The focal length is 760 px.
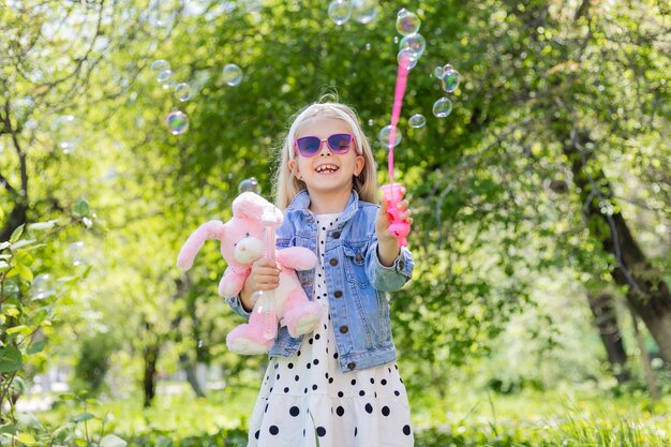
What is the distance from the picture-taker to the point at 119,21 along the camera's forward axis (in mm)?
6289

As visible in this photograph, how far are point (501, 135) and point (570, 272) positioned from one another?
15.0ft

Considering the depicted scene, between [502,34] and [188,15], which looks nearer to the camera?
[502,34]

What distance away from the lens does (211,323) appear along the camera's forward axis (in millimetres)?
7348

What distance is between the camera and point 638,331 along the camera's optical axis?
8070mm

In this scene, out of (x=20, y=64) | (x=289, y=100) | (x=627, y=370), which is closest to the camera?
(x=20, y=64)

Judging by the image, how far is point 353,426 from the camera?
2.34 meters

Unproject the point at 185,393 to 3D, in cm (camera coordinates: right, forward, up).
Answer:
(-321, 1634, -366)

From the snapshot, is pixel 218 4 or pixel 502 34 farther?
pixel 218 4

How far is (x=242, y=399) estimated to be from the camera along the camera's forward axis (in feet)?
44.1

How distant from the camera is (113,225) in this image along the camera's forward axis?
27.4 feet

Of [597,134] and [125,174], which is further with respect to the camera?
[125,174]

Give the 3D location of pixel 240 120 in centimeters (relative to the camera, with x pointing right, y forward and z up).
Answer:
(-80, 640, 86)

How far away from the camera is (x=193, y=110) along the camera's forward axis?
6770 millimetres

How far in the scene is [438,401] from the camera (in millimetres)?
11680

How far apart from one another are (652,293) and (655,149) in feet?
3.83

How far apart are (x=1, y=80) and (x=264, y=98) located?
6.95ft

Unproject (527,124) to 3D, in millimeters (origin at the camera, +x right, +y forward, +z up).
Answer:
(1371, 5430, 703)

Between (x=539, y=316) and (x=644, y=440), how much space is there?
262 centimetres

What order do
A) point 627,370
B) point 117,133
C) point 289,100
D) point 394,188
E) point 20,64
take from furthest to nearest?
point 627,370
point 117,133
point 289,100
point 20,64
point 394,188

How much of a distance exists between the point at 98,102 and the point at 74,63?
0.73 metres

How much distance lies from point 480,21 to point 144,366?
903 centimetres

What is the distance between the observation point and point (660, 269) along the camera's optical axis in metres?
5.27
